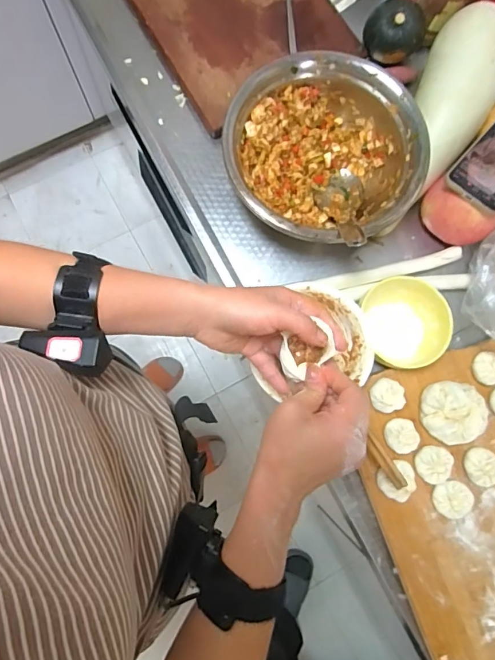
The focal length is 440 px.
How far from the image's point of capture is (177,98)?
0.637m

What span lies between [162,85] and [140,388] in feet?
1.565

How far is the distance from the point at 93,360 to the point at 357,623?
4.704ft

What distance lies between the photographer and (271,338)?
41.1cm

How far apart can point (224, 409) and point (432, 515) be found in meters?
0.866

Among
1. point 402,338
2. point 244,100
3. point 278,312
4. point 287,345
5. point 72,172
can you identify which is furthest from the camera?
point 72,172

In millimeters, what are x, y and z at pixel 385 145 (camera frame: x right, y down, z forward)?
(191, -259, 606)

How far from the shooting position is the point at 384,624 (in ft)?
4.515

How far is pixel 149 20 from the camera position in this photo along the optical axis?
2.072ft

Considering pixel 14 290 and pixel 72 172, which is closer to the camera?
pixel 14 290

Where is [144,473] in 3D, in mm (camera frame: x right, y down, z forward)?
(-88, 119, 374)

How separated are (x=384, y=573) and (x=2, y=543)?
49.3 centimetres

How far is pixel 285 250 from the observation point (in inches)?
24.36

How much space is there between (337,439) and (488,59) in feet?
1.827

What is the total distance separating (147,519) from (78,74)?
1.277 metres

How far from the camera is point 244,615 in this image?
0.336m

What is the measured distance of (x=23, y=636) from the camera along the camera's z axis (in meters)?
0.212

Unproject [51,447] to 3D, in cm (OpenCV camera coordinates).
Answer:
(-11.8, 7.0, 26.4)

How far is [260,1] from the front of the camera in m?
0.642

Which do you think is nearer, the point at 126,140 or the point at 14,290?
the point at 14,290

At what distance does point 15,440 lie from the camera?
0.809 feet

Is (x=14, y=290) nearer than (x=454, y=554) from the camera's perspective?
Yes

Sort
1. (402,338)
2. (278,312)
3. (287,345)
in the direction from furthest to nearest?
1. (402,338)
2. (287,345)
3. (278,312)
